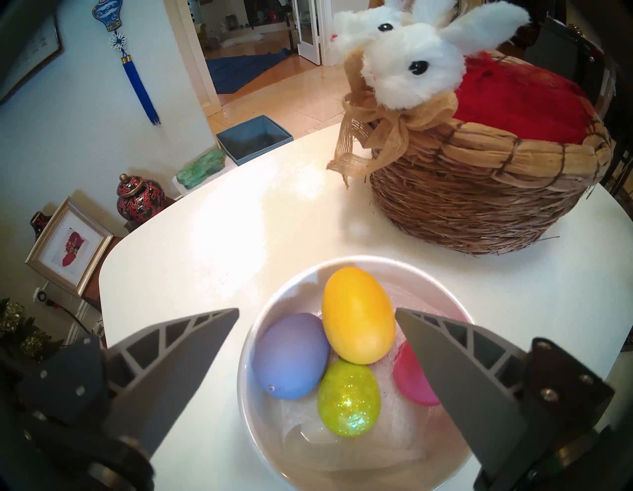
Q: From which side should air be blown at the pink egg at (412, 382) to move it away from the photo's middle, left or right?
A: left
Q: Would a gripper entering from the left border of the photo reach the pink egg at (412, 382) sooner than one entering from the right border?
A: no
